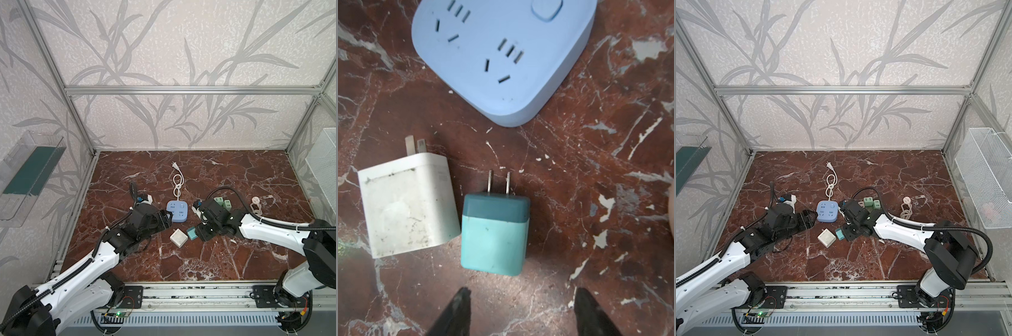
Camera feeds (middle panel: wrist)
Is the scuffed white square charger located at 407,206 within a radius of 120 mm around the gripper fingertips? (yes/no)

Yes.

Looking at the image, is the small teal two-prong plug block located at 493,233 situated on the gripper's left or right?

Left!

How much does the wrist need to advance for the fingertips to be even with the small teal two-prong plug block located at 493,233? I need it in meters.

0.036 m in the pointing direction.

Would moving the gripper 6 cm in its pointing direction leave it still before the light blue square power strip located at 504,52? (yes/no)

Yes.

